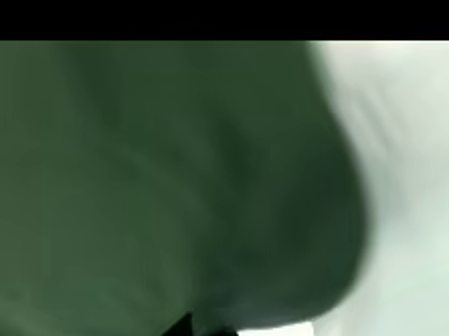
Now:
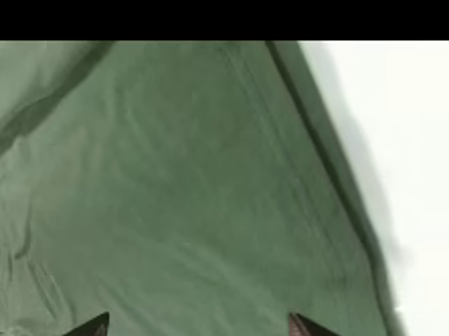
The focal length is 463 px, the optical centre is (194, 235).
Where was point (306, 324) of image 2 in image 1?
on the gripper
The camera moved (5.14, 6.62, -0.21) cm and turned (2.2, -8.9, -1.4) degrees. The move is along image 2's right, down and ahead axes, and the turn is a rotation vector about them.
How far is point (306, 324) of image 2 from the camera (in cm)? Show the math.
Same point in image 1: it moves with the camera, so can't triangulate
Depth ≈ 17.9 cm
